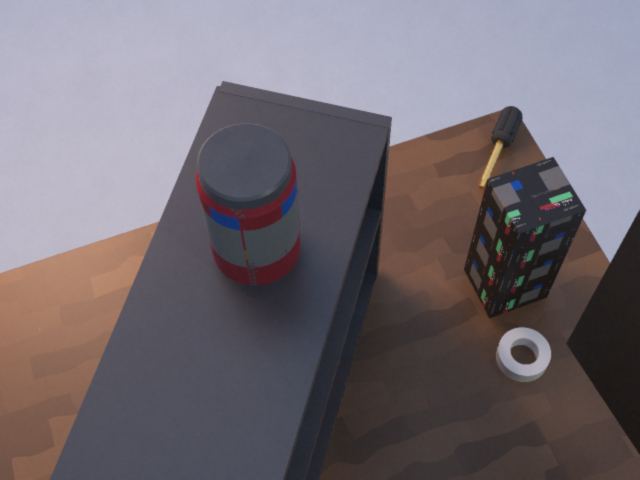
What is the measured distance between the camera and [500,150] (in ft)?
3.823

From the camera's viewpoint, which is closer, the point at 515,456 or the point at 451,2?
the point at 515,456

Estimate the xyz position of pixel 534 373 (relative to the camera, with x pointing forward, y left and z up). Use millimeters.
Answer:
(1013, -236, -147)

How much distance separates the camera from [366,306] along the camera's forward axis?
1.063m

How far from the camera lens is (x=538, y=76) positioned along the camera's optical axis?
214.6 cm

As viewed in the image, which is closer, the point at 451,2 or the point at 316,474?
the point at 316,474

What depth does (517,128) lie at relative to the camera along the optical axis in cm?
118.2

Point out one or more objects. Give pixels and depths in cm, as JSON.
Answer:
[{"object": "box", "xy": [522, 236], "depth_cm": 90.6}, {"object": "jar", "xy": [249, 203], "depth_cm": 64.8}]

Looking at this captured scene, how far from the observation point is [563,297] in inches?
42.51

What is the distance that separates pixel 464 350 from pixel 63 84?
56.25 inches

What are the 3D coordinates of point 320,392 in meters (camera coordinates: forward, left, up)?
(0.862, 0.000, -0.142)

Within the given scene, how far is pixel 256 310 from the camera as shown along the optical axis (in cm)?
74.6

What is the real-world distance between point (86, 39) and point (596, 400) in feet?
5.328

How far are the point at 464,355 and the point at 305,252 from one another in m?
0.346

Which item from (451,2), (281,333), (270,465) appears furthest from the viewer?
(451,2)

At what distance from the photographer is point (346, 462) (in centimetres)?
98.6

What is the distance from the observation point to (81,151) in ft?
6.751

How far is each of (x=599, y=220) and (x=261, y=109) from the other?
1281 mm
